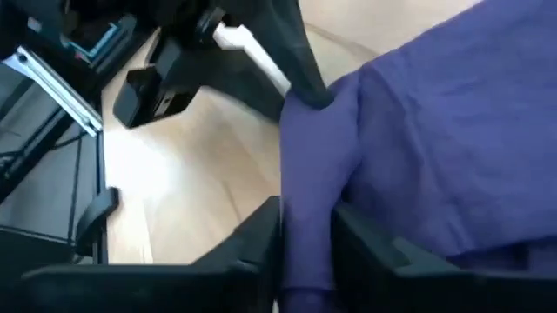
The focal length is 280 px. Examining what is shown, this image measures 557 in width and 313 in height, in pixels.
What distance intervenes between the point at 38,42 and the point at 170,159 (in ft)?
1.086

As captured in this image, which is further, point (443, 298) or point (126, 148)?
point (126, 148)

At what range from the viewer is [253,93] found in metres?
0.160

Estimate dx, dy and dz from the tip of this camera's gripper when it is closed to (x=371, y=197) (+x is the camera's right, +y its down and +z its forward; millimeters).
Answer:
(26, -3, 4)

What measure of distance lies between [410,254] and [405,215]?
45 millimetres

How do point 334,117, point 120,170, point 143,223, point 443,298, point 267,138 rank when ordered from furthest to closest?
point 120,170, point 143,223, point 267,138, point 334,117, point 443,298

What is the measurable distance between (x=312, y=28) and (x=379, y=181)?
0.118 m

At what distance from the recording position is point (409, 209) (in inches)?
4.12

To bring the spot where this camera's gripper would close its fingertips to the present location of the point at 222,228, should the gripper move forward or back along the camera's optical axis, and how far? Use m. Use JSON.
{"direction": "forward", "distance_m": 0.044}

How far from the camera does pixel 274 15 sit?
13.3 centimetres

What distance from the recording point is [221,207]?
6.30 inches

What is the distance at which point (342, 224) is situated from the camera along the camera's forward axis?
0.279ft

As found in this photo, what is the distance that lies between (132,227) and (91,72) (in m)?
0.323

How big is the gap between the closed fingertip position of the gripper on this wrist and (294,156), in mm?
20

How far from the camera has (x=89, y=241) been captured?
0.761 ft

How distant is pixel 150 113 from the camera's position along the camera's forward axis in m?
0.180

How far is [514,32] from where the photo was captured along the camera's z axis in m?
0.114

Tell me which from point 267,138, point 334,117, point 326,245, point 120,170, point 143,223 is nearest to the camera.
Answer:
point 326,245

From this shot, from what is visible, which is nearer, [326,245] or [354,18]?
[326,245]

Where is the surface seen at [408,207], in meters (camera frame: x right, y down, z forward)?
(0.048, 0.018, 0.105)

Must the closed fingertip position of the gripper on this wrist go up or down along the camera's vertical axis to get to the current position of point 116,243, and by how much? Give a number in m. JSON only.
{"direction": "down", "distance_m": 0.045}

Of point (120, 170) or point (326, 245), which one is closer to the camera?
point (326, 245)

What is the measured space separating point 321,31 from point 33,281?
180mm

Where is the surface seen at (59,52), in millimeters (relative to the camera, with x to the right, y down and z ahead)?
(-307, -148, 393)

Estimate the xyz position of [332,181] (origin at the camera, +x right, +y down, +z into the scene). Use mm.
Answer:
(20, 9, 105)

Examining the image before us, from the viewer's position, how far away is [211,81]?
0.537ft

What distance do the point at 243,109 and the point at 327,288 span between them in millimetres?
132
